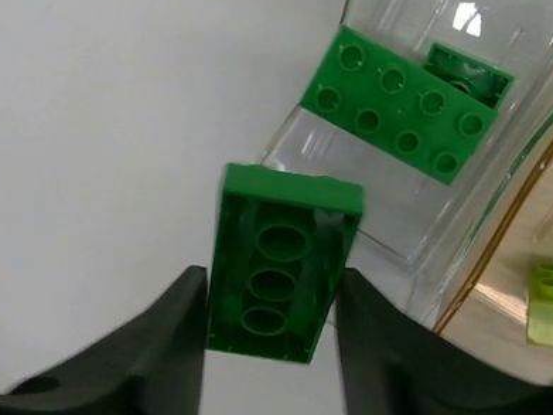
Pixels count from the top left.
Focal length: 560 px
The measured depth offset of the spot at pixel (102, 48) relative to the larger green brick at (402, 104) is four inches.
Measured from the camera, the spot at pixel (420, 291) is ten inches away.
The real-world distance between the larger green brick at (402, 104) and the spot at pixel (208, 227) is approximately five inches.
